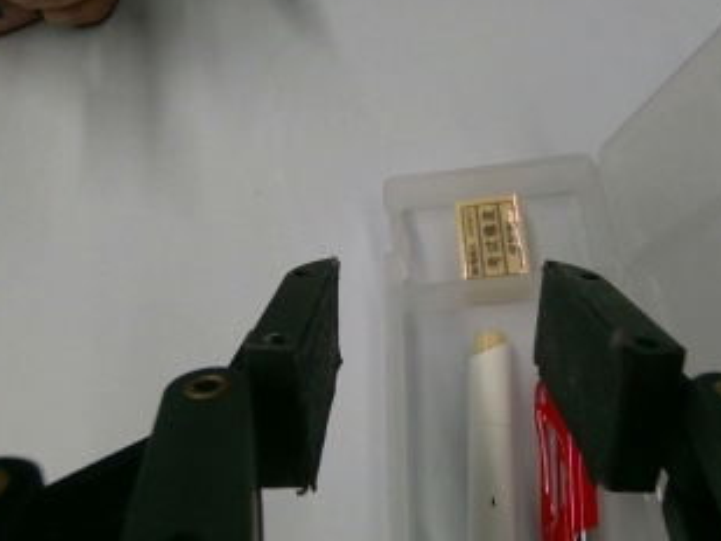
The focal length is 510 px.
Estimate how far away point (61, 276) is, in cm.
21.3
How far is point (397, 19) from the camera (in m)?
0.245
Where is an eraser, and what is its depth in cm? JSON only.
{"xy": [491, 236], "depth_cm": 16.8}
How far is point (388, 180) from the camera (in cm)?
20.2
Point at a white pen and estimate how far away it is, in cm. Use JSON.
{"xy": [491, 437], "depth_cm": 14.3}
